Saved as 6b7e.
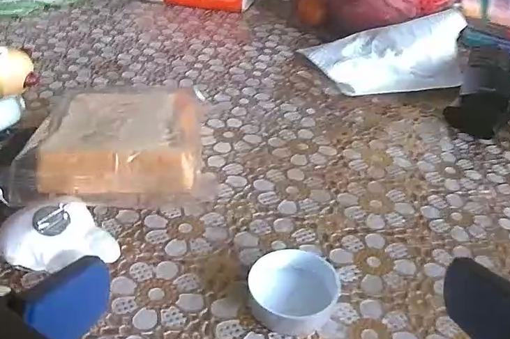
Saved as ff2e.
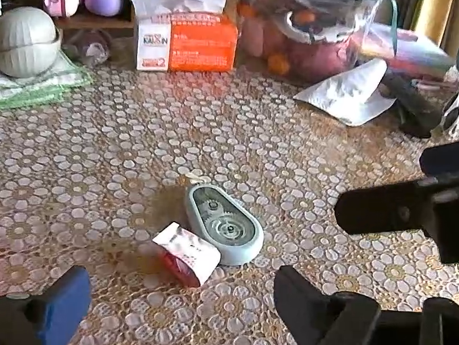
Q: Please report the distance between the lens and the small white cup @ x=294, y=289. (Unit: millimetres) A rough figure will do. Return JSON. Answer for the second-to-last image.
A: {"estimate_mm": 226}
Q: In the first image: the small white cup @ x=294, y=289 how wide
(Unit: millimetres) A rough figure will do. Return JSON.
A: {"estimate_mm": 40}
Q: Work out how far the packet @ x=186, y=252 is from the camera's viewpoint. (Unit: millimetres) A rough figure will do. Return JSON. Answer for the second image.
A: {"estimate_mm": 283}
